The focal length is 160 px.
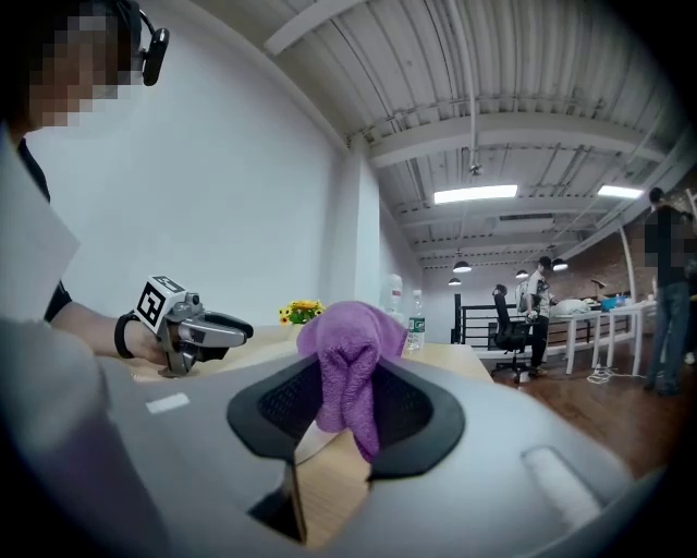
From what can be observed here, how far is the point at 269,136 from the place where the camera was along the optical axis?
0.902 meters

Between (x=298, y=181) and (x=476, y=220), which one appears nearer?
(x=298, y=181)

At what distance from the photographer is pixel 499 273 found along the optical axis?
161.59 inches

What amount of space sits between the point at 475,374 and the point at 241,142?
1.499 meters

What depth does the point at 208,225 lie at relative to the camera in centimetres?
63.8

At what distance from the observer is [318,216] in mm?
1348

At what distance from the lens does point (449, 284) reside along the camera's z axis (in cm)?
488.8

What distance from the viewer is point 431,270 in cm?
527.1

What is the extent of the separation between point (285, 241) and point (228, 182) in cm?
50.4

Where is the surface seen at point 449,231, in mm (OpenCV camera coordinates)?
(2720, -1202, 3990)

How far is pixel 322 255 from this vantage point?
4.527ft

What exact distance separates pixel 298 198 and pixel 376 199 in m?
1.039

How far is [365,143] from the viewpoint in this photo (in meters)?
1.743

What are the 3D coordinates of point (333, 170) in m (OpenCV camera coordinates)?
(-0.162, -1.115, 1.564)

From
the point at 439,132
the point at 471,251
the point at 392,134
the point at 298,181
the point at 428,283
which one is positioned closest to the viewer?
the point at 298,181

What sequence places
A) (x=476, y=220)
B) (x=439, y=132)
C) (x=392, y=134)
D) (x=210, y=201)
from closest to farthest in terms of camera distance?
(x=210, y=201) → (x=439, y=132) → (x=392, y=134) → (x=476, y=220)

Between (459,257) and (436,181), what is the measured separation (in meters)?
3.332

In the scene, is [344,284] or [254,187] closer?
[254,187]

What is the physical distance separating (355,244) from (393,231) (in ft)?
7.507

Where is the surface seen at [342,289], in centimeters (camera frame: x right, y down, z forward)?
(-5.5, 11.3, 136.1)

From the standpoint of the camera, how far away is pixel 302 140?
117.6 centimetres

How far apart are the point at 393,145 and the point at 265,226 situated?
5.946 ft
